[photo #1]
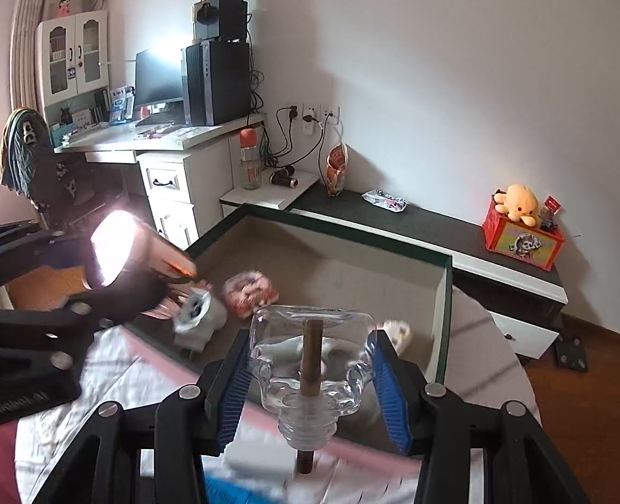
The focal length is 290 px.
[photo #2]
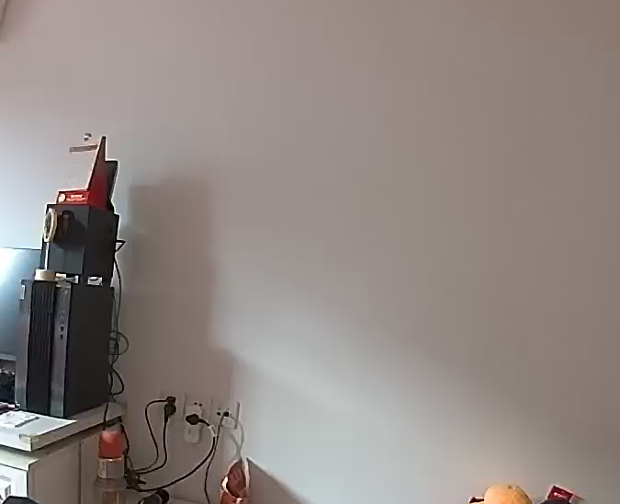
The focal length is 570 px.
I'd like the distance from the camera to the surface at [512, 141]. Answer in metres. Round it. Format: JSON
{"answer_m": 1.67}
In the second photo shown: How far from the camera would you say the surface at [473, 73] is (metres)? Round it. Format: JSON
{"answer_m": 1.71}
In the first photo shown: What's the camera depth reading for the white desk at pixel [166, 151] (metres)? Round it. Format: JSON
{"answer_m": 0.95}
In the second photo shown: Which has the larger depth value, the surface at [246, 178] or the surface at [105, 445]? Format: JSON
{"answer": "surface at [246, 178]"}
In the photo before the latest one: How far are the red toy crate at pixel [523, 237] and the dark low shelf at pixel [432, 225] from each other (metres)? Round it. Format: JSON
{"answer_m": 0.38}
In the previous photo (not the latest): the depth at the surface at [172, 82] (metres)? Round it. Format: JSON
{"answer_m": 1.17}
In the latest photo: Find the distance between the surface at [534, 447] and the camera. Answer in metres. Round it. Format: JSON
{"answer_m": 1.53}
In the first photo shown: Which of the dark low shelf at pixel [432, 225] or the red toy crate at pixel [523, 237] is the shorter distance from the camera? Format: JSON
{"answer": "red toy crate"}
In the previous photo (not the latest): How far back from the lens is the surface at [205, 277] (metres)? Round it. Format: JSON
{"answer_m": 0.33}
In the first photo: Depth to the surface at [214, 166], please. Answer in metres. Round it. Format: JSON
{"answer_m": 1.06}
